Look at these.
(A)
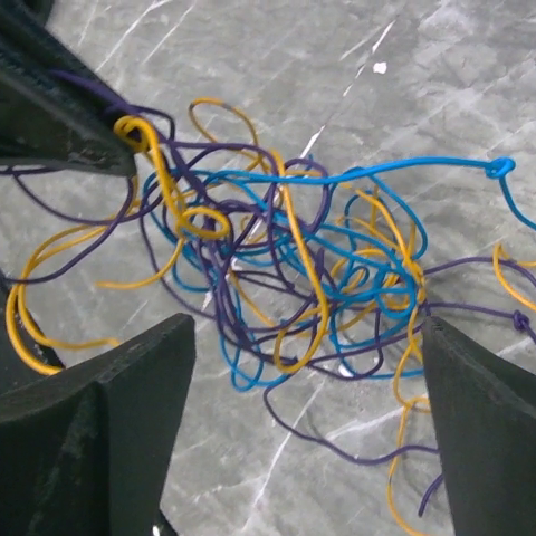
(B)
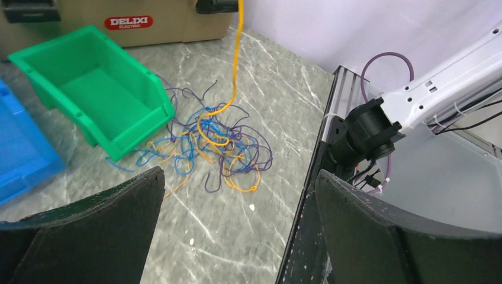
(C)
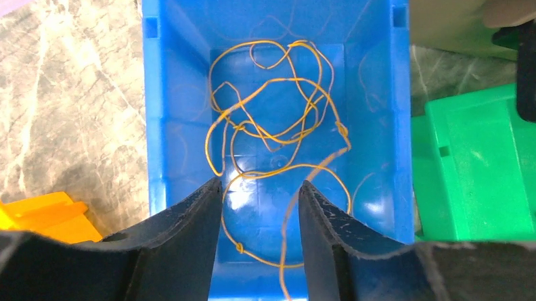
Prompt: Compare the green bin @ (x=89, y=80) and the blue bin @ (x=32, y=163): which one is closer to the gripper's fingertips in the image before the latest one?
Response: The blue bin

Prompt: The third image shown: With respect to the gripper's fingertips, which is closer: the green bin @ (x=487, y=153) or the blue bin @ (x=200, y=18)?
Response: The blue bin

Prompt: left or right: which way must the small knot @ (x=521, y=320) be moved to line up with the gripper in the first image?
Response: Left

